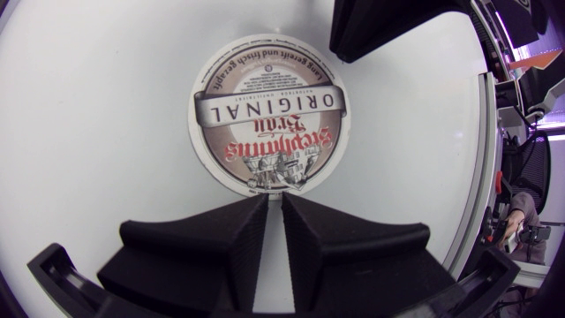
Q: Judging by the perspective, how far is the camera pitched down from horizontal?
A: 74 degrees
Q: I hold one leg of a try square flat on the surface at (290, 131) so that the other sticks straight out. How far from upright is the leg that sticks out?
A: 0 degrees
